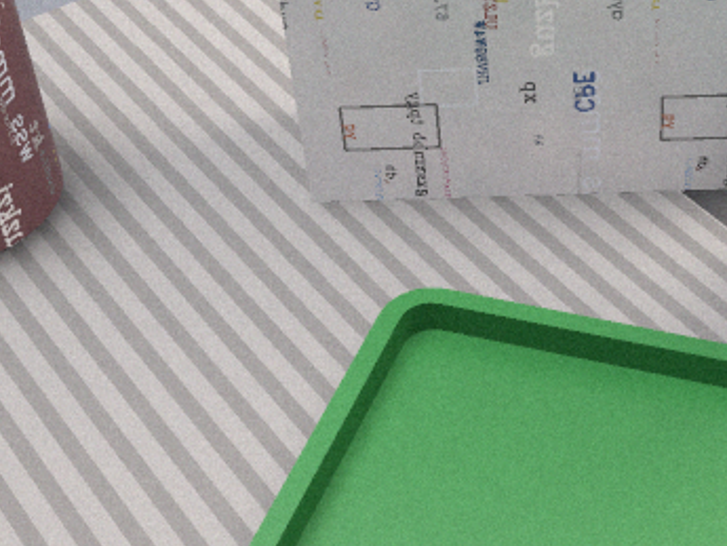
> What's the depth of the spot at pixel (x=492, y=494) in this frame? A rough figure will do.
Around 54 cm.
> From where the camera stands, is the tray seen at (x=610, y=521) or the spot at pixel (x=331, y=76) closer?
The tray seen at (x=610, y=521).
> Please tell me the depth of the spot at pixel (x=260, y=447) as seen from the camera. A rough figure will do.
Around 57 cm.
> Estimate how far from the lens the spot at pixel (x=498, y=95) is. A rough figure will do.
Around 62 cm.
